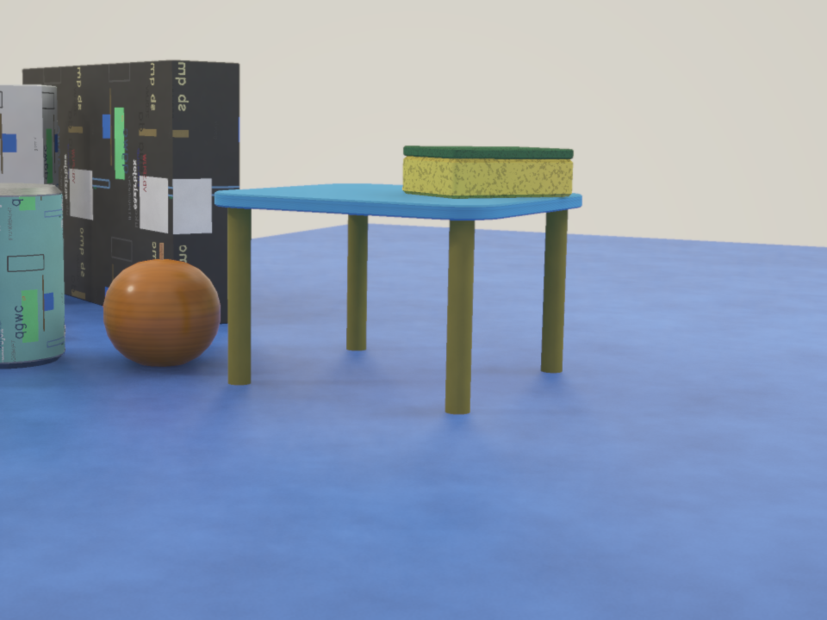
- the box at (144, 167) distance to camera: 97.5 centimetres.
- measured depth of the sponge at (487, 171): 72.4 centimetres.
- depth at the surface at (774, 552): 47.5 centimetres.
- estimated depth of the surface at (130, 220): 100.1 centimetres.
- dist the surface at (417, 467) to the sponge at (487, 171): 20.9 centimetres.
